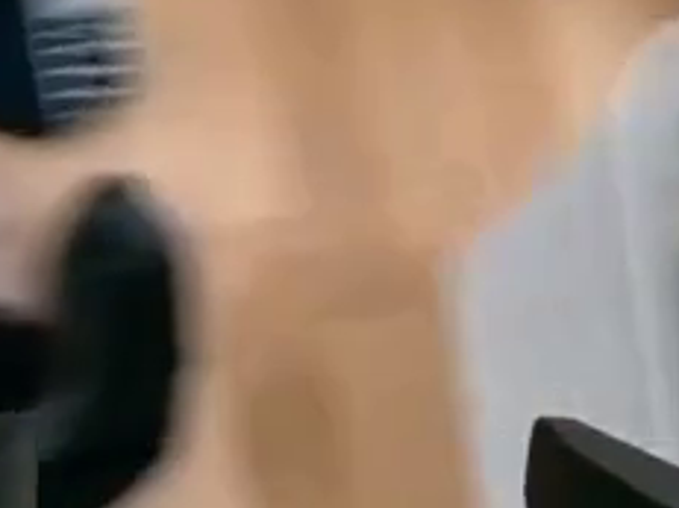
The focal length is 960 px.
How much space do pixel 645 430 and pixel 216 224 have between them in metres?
0.207

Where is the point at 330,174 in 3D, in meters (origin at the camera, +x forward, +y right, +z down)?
(0.426, -0.005, -0.035)

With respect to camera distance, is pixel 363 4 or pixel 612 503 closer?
pixel 612 503

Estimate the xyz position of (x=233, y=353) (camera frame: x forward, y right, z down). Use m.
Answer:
(0.399, -0.045, 0.042)

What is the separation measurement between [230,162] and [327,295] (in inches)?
2.80

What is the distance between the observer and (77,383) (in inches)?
12.87

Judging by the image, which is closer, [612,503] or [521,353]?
[612,503]

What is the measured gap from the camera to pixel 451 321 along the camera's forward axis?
1.431 ft

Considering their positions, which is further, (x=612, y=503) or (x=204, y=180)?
(x=204, y=180)

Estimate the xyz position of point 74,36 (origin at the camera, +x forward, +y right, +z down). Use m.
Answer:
(0.370, -0.105, -0.086)

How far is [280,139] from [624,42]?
0.183 meters

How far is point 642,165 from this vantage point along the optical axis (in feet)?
0.792

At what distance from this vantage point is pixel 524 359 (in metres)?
0.361

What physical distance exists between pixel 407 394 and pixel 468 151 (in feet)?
0.381

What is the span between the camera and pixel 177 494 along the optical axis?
382 mm

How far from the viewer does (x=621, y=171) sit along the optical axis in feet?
0.840

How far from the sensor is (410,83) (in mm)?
446

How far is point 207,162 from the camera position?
16.01 inches

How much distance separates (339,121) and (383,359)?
0.107 m

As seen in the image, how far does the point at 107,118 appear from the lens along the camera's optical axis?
394 millimetres

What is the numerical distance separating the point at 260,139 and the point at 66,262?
0.105 metres
